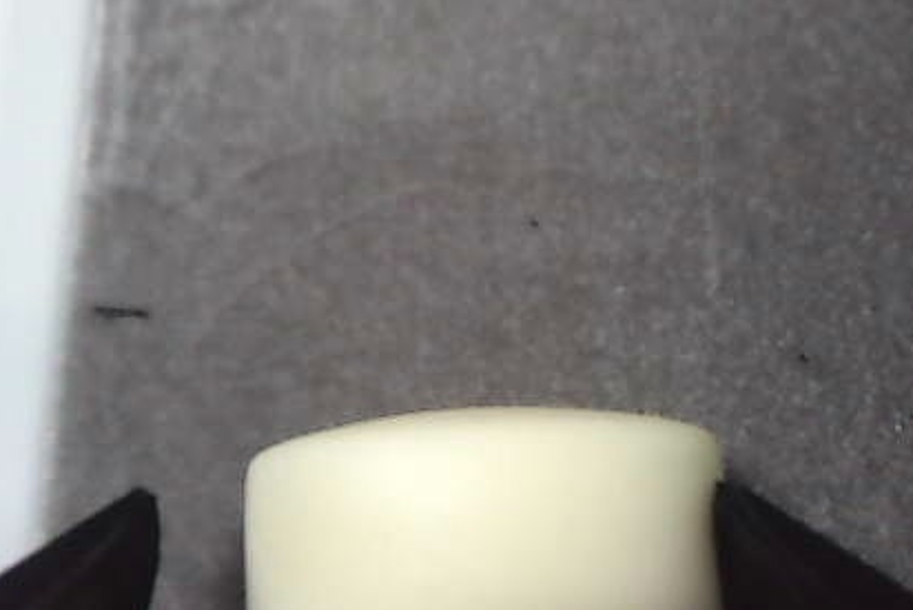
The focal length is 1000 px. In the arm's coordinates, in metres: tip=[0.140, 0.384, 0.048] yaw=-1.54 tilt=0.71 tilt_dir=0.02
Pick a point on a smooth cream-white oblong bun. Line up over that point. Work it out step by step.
Smooth cream-white oblong bun: pixel (475, 577)
Spot straight below the gripper: (440, 520)
Offset right in the picture ≈ 0.004 m
Offset up in the picture ≈ -0.008 m
Picture right, in the arm's axes = (cos(yaw), sin(yaw)) = (cos(-1.54), sin(-1.54)) = (0.031, -1.000)
Picture up, in the arm's axes = (-sin(yaw), cos(yaw)) = (1.000, 0.031)
Move = offset right * picture right + offset up * picture up = 0.004 * (0.031, -1.000) + (-0.008) * (1.000, 0.031) = (-0.008, -0.004) m
Target = tip + move = (0.140, 0.384) + (-0.008, -0.004) = (0.132, 0.380) m
Distance to move = sqrt((-0.008)^2 + (-0.004)^2) = 0.009 m
Lined up before the move (within 0.02 m)? 0.009 < 0.02, so yes
